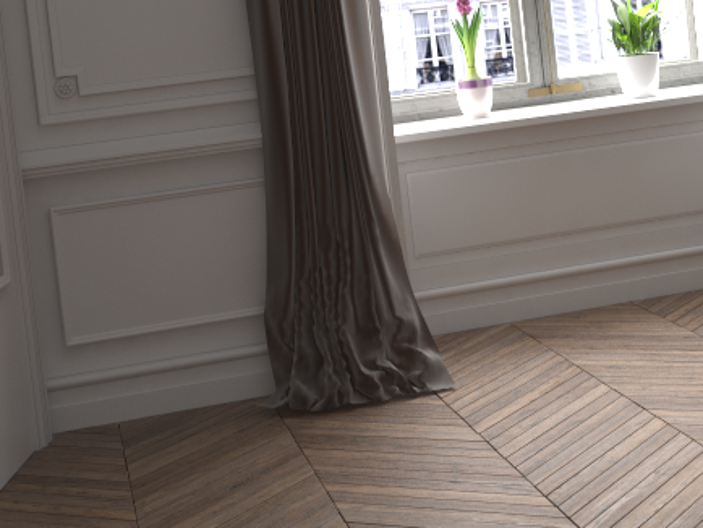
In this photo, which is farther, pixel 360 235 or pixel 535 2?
pixel 535 2

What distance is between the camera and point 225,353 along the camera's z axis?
4.38m

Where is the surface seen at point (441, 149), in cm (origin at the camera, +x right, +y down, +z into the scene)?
(30, -38, 482)

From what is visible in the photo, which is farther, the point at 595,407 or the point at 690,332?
the point at 690,332

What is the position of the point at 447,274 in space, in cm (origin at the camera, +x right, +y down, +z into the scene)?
(33, 3, 489)

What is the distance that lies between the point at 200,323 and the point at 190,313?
0.04m

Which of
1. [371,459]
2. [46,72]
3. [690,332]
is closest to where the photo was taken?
[371,459]

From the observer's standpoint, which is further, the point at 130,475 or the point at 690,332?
the point at 690,332

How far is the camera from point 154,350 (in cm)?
437

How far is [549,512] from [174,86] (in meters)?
1.76

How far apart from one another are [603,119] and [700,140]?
1.24ft

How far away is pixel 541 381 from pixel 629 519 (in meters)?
1.10

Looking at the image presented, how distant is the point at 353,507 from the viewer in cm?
342

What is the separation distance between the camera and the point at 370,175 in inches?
171

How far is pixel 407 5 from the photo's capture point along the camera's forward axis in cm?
797

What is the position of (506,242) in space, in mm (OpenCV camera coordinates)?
(529, -76, 4924)

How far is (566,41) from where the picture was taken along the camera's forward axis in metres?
8.11

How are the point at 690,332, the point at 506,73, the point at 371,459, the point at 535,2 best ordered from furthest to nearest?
the point at 506,73 > the point at 535,2 > the point at 690,332 > the point at 371,459

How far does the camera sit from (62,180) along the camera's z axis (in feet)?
13.9

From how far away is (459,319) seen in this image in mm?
4913

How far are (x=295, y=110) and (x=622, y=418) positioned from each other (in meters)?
1.29

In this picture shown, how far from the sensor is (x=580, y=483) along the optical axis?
3382 mm

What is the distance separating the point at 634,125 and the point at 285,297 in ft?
4.82
